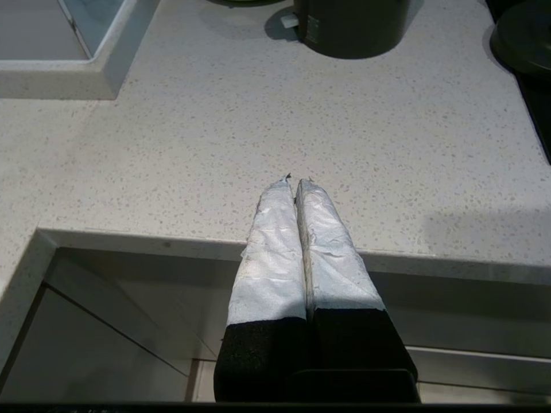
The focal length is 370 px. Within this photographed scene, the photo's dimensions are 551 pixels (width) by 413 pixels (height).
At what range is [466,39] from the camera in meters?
0.473

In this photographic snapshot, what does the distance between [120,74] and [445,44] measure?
40.0 cm

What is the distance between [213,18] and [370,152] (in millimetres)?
317

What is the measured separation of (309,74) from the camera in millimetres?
450

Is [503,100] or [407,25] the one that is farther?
[407,25]

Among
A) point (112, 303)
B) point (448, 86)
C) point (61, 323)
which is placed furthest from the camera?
point (112, 303)

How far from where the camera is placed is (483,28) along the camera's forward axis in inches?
19.07

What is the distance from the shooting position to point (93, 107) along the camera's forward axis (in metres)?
0.429

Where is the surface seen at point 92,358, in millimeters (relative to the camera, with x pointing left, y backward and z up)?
(231, -456, -193)

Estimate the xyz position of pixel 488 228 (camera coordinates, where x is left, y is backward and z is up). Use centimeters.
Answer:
(-18.5, -33.0, -1.9)

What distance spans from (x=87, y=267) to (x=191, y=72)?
0.264 meters

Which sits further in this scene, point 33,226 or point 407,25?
point 407,25

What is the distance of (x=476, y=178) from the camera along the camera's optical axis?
357 millimetres

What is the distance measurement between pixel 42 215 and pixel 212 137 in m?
0.184

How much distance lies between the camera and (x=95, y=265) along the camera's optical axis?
0.422 m

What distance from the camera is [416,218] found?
337mm

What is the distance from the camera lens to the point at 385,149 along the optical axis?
381 mm

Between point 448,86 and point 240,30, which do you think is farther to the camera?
point 240,30

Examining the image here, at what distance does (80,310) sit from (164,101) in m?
0.264

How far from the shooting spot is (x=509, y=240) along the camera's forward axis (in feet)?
1.062

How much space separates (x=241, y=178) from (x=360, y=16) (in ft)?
0.763

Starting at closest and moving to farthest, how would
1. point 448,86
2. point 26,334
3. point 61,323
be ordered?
point 26,334
point 61,323
point 448,86

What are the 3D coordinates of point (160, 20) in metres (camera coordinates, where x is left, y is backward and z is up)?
(0.165, -0.530, 0.265)
